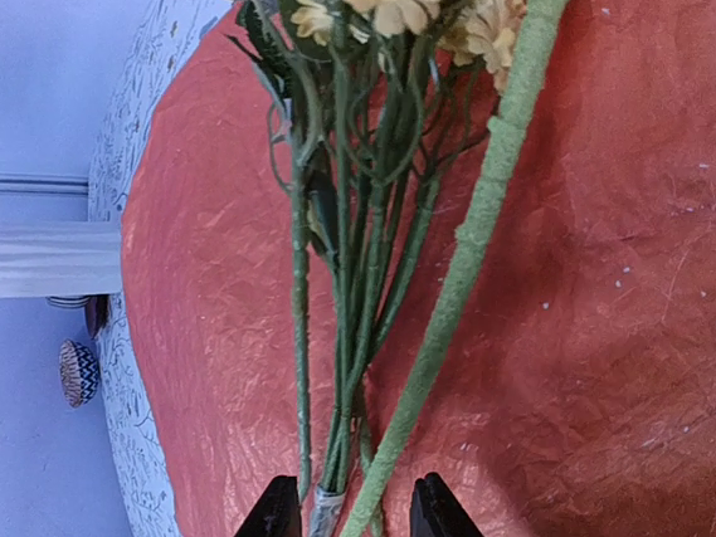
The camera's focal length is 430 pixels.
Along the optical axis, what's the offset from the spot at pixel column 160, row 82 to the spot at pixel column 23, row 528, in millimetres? 132 millimeters
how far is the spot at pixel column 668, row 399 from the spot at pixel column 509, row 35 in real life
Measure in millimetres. 83 millimeters
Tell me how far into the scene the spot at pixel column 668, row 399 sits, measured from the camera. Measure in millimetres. 67 millimeters
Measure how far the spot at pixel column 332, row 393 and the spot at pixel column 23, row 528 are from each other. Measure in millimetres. 747 millimeters
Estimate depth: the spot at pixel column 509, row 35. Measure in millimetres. 81 millimeters
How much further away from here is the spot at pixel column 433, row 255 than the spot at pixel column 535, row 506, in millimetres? 30 millimeters
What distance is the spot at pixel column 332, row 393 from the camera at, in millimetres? 148 millimeters
